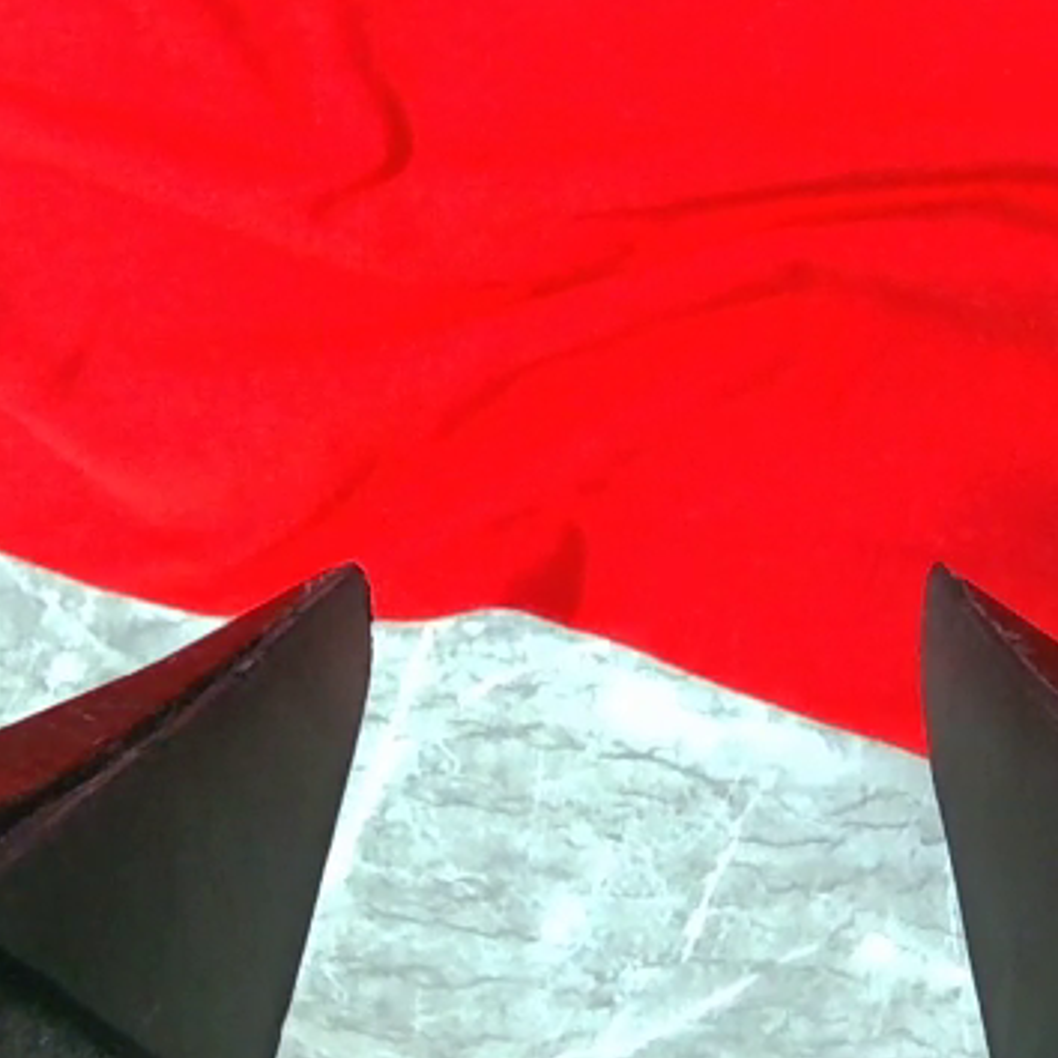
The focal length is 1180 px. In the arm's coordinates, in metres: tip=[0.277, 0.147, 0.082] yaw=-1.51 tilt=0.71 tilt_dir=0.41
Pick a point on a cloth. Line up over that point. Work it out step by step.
Cloth: pixel (661, 198)
Going straight down, the gripper lands at: (767, 475)
Offset right in the image: about -0.019 m
Offset up in the image: about 0.049 m
Image right, in the arm's axes = (cos(yaw), sin(yaw)) = (cos(-1.51), sin(-1.51)) = (0.061, -0.998)
Image up, in the arm's axes = (-sin(yaw), cos(yaw)) = (0.998, 0.061)
Move = offset right * image right + offset up * image up = -0.019 * (0.061, -0.998) + 0.049 * (0.998, 0.061) = (0.048, 0.022) m
Target = tip + move = (0.277, 0.147) + (0.048, 0.022) = (0.325, 0.169) m
Length of the move = sqrt(0.048^2 + 0.022^2) = 0.053 m
Lined up to begin with (within 0.02 m)? 0.053 >= 0.02, so no
